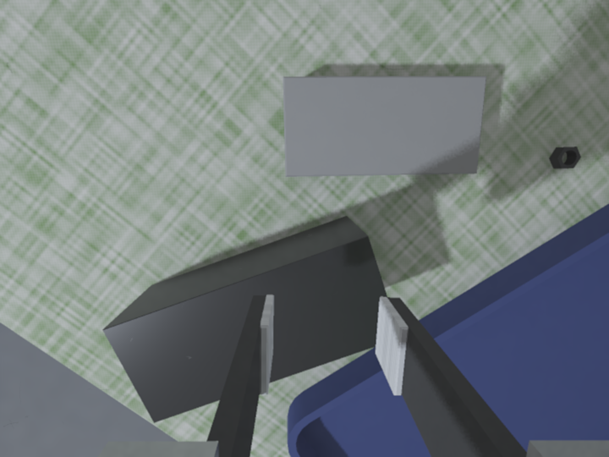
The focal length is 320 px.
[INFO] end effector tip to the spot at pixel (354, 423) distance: 6.4 in
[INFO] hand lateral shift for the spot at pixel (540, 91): 5.3 in right
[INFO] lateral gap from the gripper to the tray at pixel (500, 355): 5.2 in right
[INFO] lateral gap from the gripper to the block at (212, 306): 1.9 in left
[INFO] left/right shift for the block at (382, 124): 1.4 in right
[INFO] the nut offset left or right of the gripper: 6.3 in right
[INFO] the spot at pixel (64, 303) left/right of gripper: Left
